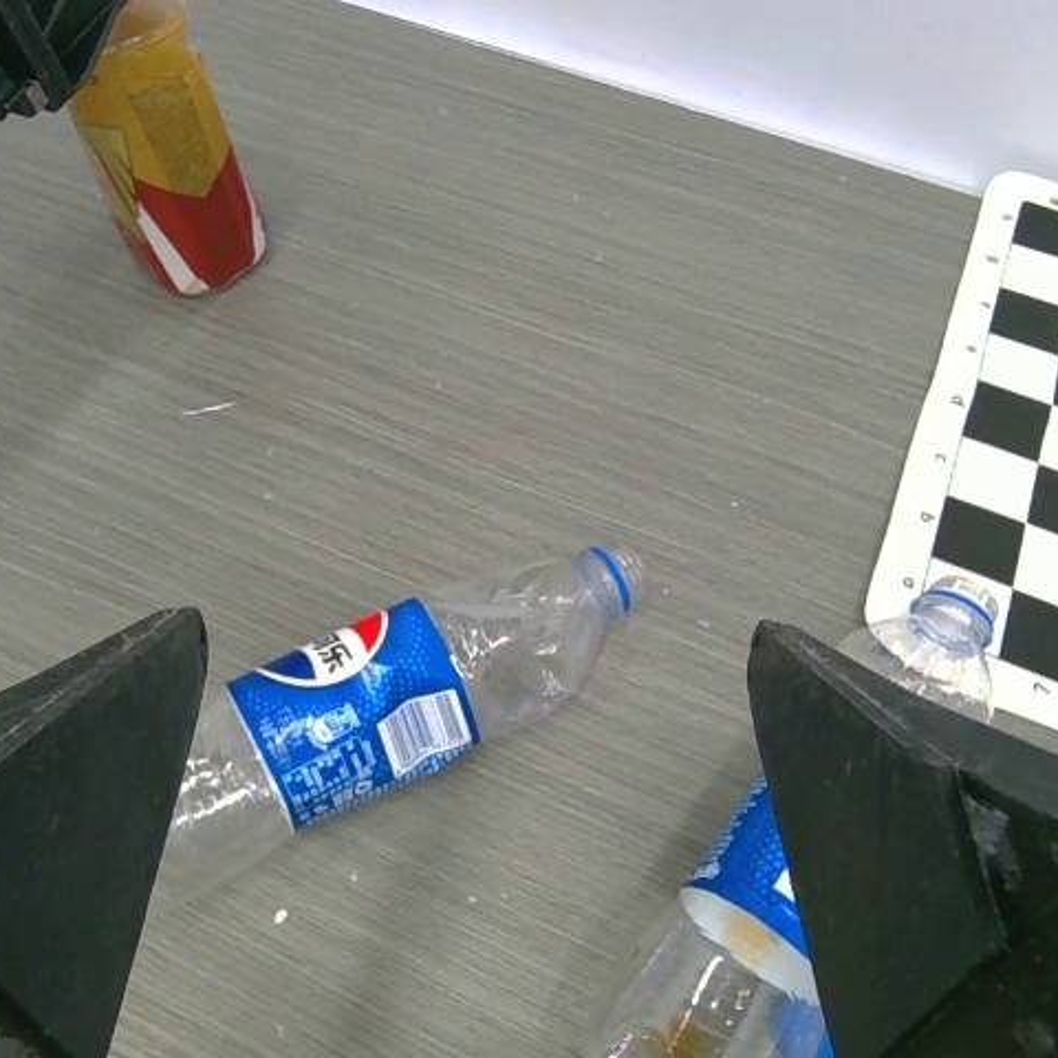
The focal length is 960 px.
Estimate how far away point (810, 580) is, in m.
0.421
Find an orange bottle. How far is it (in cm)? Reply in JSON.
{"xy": [148, 120], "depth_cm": 41.2}
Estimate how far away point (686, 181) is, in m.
0.554
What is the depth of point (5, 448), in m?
0.453
